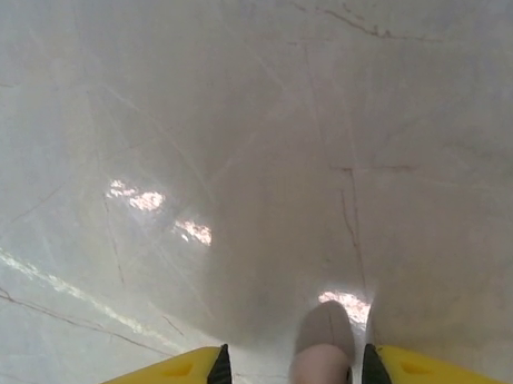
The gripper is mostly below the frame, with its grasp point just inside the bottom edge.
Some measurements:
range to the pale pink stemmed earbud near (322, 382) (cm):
9
